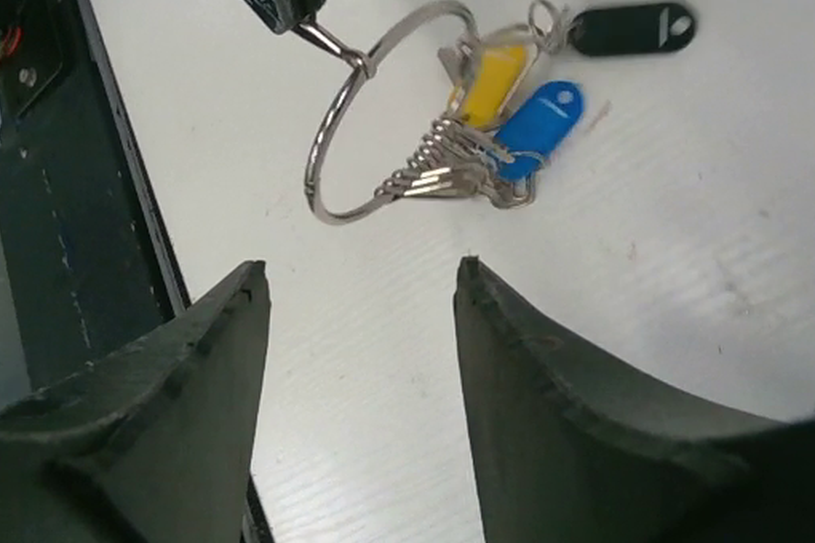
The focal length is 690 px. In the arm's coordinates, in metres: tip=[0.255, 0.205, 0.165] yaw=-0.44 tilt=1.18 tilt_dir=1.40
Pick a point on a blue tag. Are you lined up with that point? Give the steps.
Blue tag: pixel (537, 128)
Where the gripper would land if lowered vertically: (569, 307)
Gap right in the image ≈ -0.004 m
Gap up in the image ≈ 0.072 m
Image right, in the arm's axes = (cos(yaw), sin(yaw)) = (cos(-0.44), sin(-0.44)) = (0.905, -0.426)
Image up, in the arm's axes = (-sin(yaw), cos(yaw)) = (0.426, 0.905)
Move = gap right · image right + gap up · image up = -0.004 · (0.905, -0.426) + 0.072 · (0.426, 0.905) = (0.027, 0.067) m
Goal = tip + move = (0.255, 0.205) + (0.027, 0.067) = (0.282, 0.272) m
Distance to move = √(0.027² + 0.067²) = 0.072 m
Lined up (within 0.02 m)? 0.072 ≥ 0.02, so no
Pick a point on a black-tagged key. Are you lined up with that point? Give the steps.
Black-tagged key: pixel (627, 29)
Where the gripper would land if lowered vertically: (569, 307)
Gap right in the image ≈ 0.033 m
Gap up in the image ≈ 0.108 m
Image right, in the arm's axes = (cos(yaw), sin(yaw)) = (cos(-0.44), sin(-0.44)) = (0.905, -0.426)
Image up, in the arm's axes = (-sin(yaw), cos(yaw)) = (0.426, 0.905)
Move = gap right · image right + gap up · image up = 0.033 · (0.905, -0.426) + 0.108 · (0.426, 0.905) = (0.076, 0.084) m
Goal = tip + move = (0.255, 0.205) + (0.076, 0.084) = (0.331, 0.289) m
Distance to move = √(0.076² + 0.084²) = 0.113 m
Lined up (within 0.02 m)? 0.113 ≥ 0.02, so no
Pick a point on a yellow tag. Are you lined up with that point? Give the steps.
Yellow tag: pixel (504, 59)
Where the gripper would land if lowered vertically: (569, 307)
Gap right in the image ≈ -0.019 m
Gap up in the image ≈ 0.107 m
Image right, in the arm's axes = (cos(yaw), sin(yaw)) = (cos(-0.44), sin(-0.44)) = (0.905, -0.426)
Image up, in the arm's axes = (-sin(yaw), cos(yaw)) = (0.426, 0.905)
Move = gap right · image right + gap up · image up = -0.019 · (0.905, -0.426) + 0.107 · (0.426, 0.905) = (0.028, 0.105) m
Goal = tip + move = (0.255, 0.205) + (0.028, 0.105) = (0.283, 0.310) m
Distance to move = √(0.028² + 0.105²) = 0.109 m
Lined up (within 0.02 m)? 0.109 ≥ 0.02, so no
